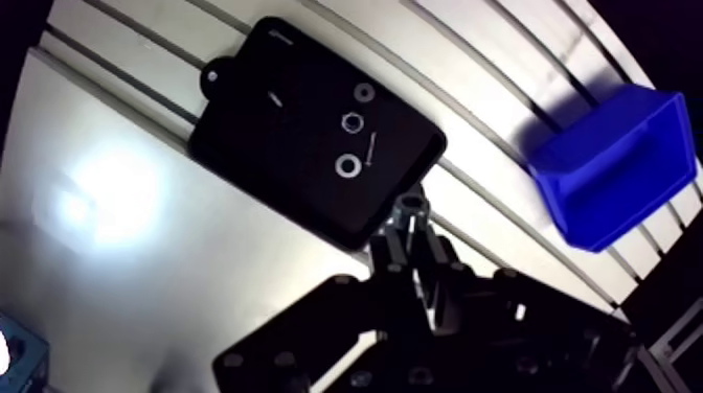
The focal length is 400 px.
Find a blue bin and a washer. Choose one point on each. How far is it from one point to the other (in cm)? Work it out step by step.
Blue bin: pixel (612, 167), depth ≈ 36.6 cm
Washer: pixel (345, 163), depth ≈ 37.2 cm
Difference across the image ≈ 29.6 cm
Depth difference = 37.2 − 36.6 = 0.6 cm
Distance = √(difference across the image² + depth difference²) = √(29.6² + 0.6²) = 29.6 cm
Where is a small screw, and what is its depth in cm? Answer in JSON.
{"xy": [274, 98], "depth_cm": 34.3}
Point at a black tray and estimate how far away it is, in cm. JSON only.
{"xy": [263, 141], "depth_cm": 36.3}
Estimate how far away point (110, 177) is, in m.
0.375
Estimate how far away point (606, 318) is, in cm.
10.1
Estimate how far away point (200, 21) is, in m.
0.322
